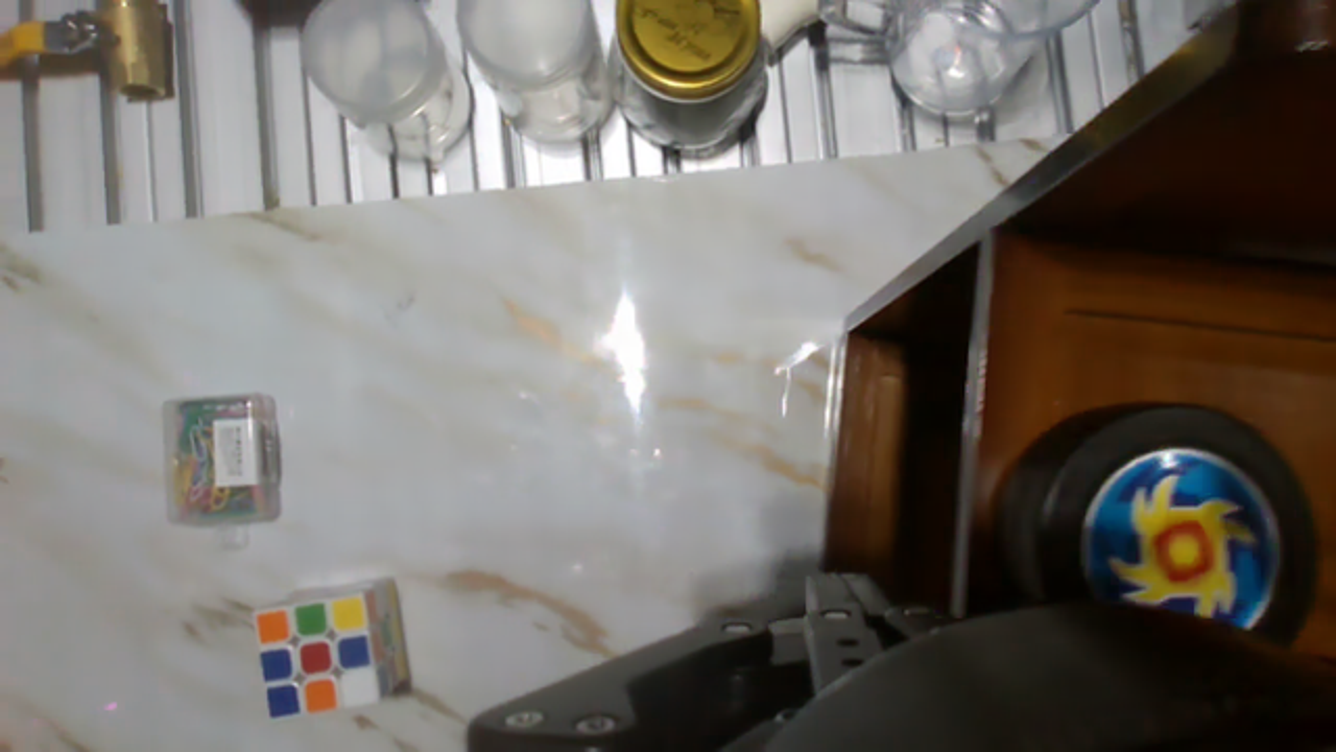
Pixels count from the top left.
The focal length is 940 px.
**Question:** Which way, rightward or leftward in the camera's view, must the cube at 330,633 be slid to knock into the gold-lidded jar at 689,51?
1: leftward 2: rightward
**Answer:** 2: rightward

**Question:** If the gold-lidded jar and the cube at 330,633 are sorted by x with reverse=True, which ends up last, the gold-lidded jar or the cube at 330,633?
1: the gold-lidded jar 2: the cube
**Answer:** 2: the cube

